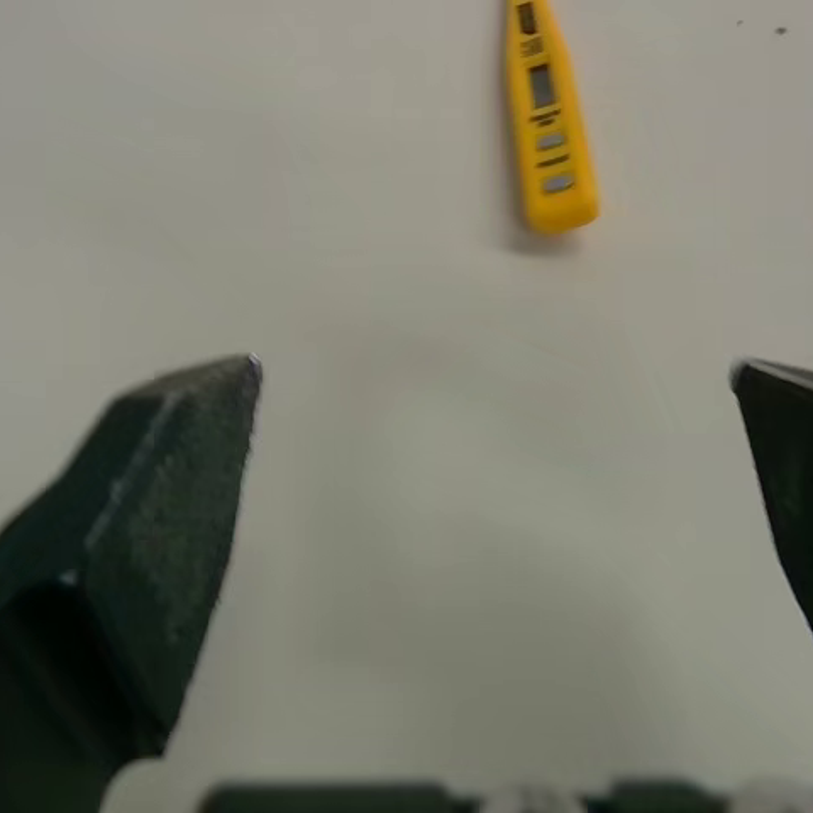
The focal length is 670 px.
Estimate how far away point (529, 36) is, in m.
0.195
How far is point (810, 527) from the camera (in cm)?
7.9
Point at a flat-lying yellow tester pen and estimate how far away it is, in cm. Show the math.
Position in the image: (559, 195)
Edge pixels: (513, 119), (580, 110)
Apparent size = sqrt((580 - 513)^2 + (119 - 110)^2) = 68 px
Physical size: about 1.8 cm
Distance from the camera = focal length * physical size / apparent size = 670 * 1.8 / 68 = 17.7 cm
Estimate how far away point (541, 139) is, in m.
0.173
